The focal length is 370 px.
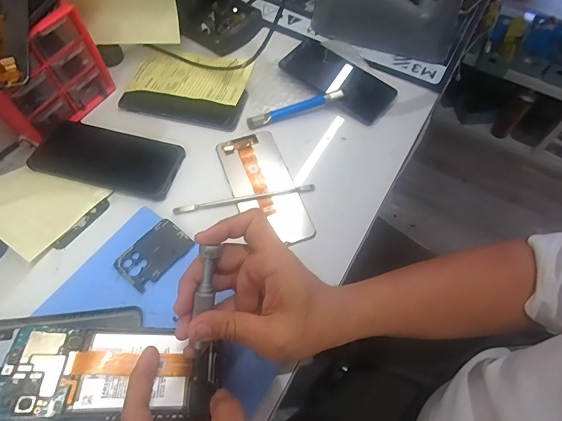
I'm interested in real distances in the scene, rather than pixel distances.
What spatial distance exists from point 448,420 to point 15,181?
517 millimetres

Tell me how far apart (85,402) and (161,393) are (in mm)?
53

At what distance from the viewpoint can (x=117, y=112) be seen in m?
0.481

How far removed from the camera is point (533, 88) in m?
1.199

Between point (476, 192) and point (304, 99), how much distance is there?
3.536 feet

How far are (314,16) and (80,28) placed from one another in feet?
1.093

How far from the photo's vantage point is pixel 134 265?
1.229ft

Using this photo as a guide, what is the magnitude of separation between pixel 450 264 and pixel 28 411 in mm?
365

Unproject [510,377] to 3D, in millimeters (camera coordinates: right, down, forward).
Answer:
(204, 149, 321)

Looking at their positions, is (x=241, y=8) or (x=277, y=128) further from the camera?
(x=241, y=8)

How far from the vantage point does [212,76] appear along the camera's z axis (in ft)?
1.671

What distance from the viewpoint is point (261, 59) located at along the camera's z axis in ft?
1.754

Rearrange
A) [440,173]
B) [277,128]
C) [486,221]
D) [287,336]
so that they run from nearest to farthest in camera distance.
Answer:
[287,336] < [277,128] < [486,221] < [440,173]

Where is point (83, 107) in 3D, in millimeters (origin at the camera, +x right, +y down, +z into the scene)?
(-256, -134, 482)

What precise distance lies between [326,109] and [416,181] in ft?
3.194

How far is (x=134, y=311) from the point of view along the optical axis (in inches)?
13.90

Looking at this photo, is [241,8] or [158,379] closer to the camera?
[158,379]

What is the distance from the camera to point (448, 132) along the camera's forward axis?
4.721 ft

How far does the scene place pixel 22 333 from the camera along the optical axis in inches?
11.60

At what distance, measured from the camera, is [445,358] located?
1.557ft

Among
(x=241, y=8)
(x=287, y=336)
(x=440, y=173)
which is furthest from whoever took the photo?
(x=440, y=173)

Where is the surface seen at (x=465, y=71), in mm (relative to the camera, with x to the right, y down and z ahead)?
(634, -478, 1240)

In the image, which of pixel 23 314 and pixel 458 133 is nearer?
pixel 23 314
